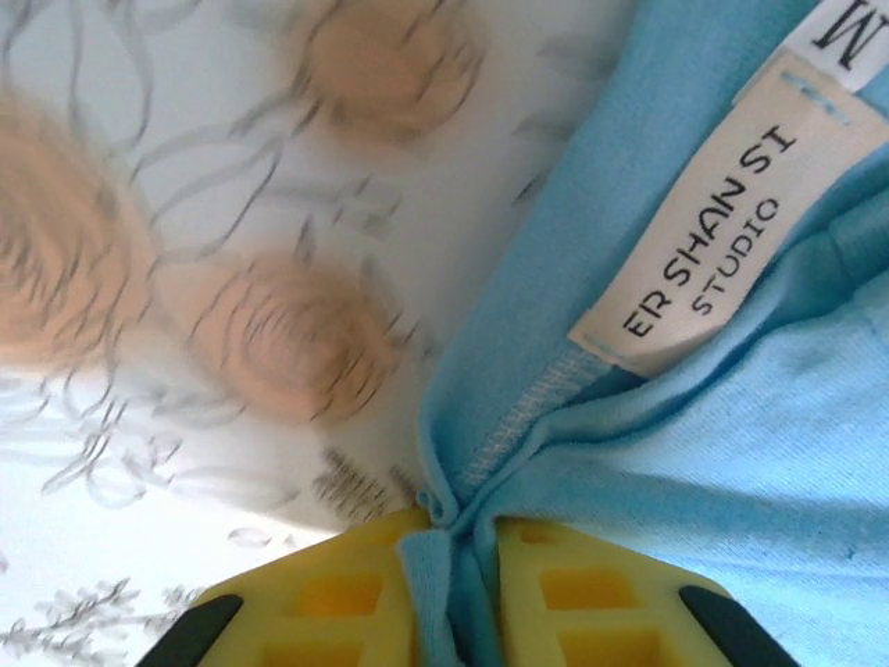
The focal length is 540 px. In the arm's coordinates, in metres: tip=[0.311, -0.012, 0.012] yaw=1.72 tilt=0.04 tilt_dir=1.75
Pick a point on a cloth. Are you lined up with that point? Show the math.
Cloth: at (736, 466)
Spot straight below the gripper: (459, 532)
Offset right in the image ≈ 0.045 m
Offset up in the image ≈ 0.016 m
Image right, in the arm's axes = (cos(yaw), sin(yaw)) = (cos(1.72), sin(1.72)) = (-0.149, 0.989)
Image up, in the arm's axes = (-sin(yaw), cos(yaw)) = (-0.989, -0.149)
Move = offset right · image right + offset up · image up = 0.045 · (-0.149, 0.989) + 0.016 · (-0.989, -0.149) = (-0.023, 0.042) m
New position = tip + move = (0.311, -0.012) + (-0.023, 0.042) = (0.288, 0.030) m
Distance to move = √((-0.023)² + 0.042²) = 0.048 m
Lined up (within 0.02 m)? 0.048 ≥ 0.02, so no
